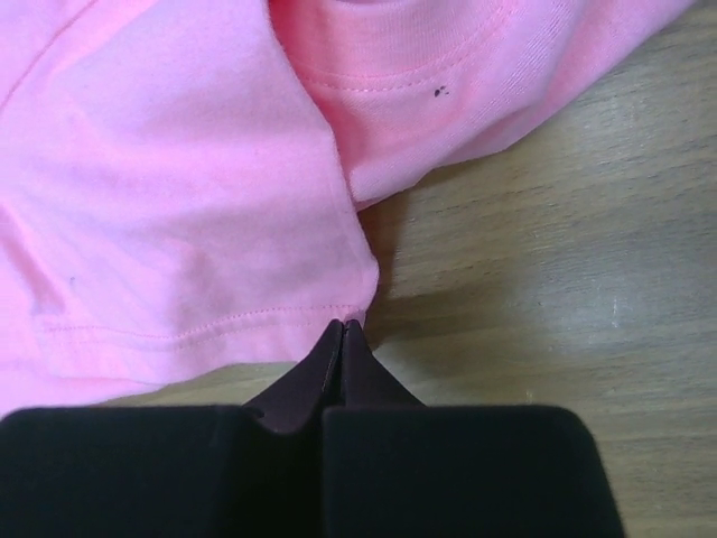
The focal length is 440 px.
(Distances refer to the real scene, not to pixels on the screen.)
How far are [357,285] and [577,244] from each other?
7.0cm

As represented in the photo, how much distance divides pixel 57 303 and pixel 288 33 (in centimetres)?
15.0

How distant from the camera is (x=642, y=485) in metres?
0.145

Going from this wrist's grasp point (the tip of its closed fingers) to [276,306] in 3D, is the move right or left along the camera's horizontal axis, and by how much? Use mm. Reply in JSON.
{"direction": "left", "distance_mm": 25}

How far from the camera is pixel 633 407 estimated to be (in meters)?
0.140

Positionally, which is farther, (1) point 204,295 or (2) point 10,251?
(2) point 10,251

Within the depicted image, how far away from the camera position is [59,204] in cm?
15.3

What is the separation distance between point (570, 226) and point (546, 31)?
0.184 feet

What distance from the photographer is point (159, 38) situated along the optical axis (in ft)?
0.373

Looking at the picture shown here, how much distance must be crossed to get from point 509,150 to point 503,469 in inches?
4.70

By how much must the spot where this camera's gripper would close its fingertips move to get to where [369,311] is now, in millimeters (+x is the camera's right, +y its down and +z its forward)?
(9, -5, 11)

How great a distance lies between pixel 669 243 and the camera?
0.413 ft

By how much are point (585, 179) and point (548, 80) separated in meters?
0.034

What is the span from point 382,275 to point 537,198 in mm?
56

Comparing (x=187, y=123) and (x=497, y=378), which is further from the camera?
(x=497, y=378)

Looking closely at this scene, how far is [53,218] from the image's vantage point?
16.0cm

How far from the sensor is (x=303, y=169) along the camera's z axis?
0.125 m

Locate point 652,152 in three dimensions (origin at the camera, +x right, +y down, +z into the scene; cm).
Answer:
(8.2, -3.3, 12.2)

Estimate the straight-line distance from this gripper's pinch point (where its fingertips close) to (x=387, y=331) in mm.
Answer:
19

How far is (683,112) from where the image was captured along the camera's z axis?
11.8 cm

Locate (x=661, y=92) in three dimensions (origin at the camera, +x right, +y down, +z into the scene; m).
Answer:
(0.082, -0.049, 0.118)

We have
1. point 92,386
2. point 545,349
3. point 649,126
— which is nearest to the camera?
point 649,126

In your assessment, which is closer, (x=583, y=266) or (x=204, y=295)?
(x=583, y=266)

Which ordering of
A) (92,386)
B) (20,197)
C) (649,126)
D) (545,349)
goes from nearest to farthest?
(649,126), (545,349), (20,197), (92,386)

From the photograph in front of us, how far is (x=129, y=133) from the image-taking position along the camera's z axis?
134 millimetres

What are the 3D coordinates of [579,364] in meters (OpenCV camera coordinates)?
(0.071, 0.030, 0.142)

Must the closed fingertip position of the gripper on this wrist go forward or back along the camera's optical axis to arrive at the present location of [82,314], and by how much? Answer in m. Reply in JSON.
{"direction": "forward", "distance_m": 0.033}
